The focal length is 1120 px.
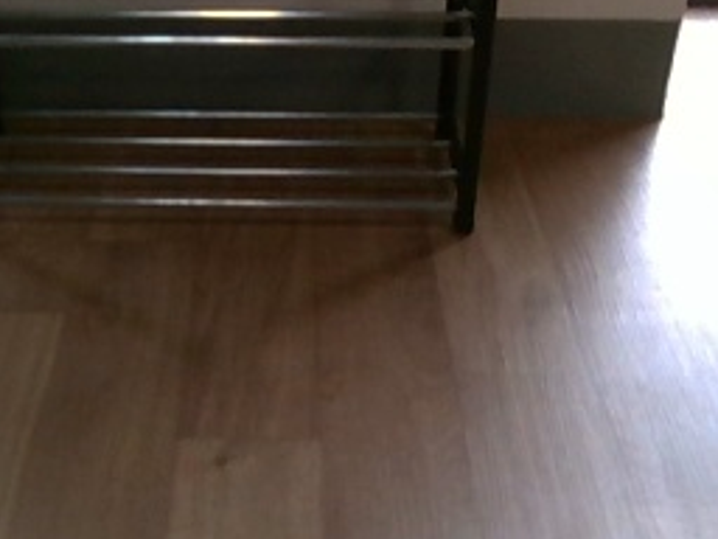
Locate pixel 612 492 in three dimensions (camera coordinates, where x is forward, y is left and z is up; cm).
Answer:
(79.8, -17.5, -15.5)

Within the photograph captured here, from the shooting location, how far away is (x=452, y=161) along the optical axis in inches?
46.51

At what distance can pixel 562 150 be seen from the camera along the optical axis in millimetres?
1227

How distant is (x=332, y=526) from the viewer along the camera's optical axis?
75.9 centimetres

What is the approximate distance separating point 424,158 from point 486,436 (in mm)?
426

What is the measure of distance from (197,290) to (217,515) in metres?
0.27

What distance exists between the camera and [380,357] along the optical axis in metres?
0.91

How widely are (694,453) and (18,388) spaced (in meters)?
0.51

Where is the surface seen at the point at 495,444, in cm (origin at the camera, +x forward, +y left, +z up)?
(83.2, -9.8, -12.8)

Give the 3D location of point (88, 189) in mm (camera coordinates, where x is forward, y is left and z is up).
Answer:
(1109, 274, 81)

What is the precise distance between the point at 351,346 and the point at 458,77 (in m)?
0.43

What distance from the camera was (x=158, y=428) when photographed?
829 millimetres

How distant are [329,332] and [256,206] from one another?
19.1 centimetres

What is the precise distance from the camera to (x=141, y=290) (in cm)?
97.2

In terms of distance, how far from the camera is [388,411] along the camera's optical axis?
0.86m

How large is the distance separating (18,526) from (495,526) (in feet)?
1.06

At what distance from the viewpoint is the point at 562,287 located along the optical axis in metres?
1.01

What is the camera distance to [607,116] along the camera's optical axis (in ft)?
4.23
